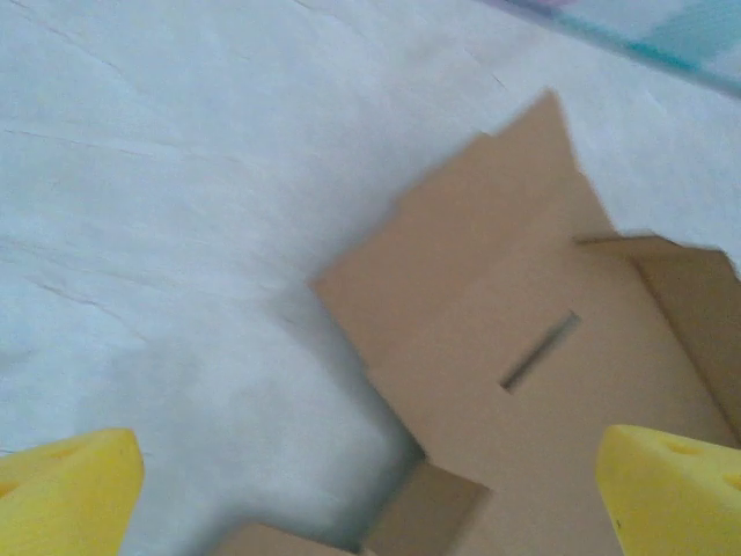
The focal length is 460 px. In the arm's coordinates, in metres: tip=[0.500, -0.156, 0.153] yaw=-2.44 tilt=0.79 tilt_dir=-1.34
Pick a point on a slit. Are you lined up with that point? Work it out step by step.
Slit: pixel (538, 351)
Where the gripper would land, going straight down: (247, 416)
Offset right in the image ≈ 0.145 m
Offset up in the image ≈ 0.031 m
Image right, in the arm's axes = (cos(yaw), sin(yaw)) = (cos(-2.44), sin(-2.44)) = (-0.764, -0.645)
Image up, in the arm's axes = (-sin(yaw), cos(yaw)) = (0.645, -0.764)
Move = offset right × image right + offset up × image up = 0.145 × (-0.764, -0.645) + 0.031 × (0.645, -0.764) = (-0.091, -0.117) m
Goal = tip + move = (0.500, -0.156) + (-0.091, -0.117) = (0.409, -0.273) m
Distance to move = √((-0.091)² + (-0.117)²) = 0.148 m
Lined up (within 0.02 m)? 0.148 ≥ 0.02, so no
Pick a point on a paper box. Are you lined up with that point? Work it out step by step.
Paper box: pixel (521, 290)
Where the gripper would land, going straight down: (247, 416)
Offset right in the image ≈ 0.126 m
Offset up in the image ≈ 0.060 m
Image right, in the arm's axes = (cos(yaw), sin(yaw)) = (cos(-2.44), sin(-2.44)) = (-0.764, -0.645)
Image up, in the arm's axes = (-sin(yaw), cos(yaw)) = (0.645, -0.764)
Move = offset right × image right + offset up × image up = 0.126 × (-0.764, -0.645) + 0.060 × (0.645, -0.764) = (-0.058, -0.127) m
Goal = tip + move = (0.500, -0.156) + (-0.058, -0.127) = (0.442, -0.283) m
Distance to move = √((-0.058)² + (-0.127)²) = 0.140 m
Lined up (within 0.02 m)? 0.140 ≥ 0.02, so no
